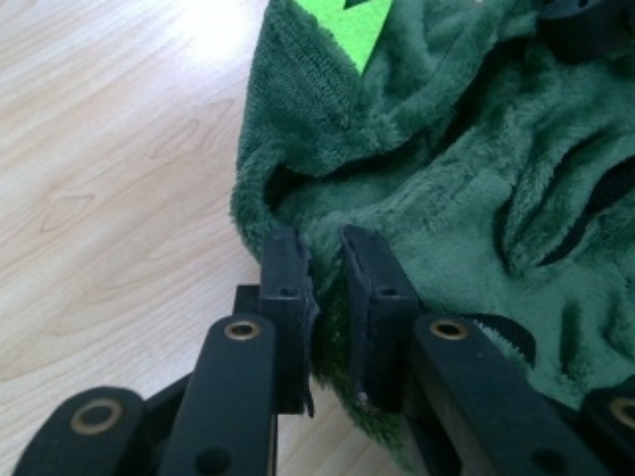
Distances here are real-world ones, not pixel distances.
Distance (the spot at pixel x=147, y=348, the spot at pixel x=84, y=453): 5.9 inches
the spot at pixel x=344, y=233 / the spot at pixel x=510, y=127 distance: 2.4 inches
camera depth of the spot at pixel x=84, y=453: 1.9 inches
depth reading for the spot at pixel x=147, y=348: 7.4 inches
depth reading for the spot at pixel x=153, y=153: 9.3 inches
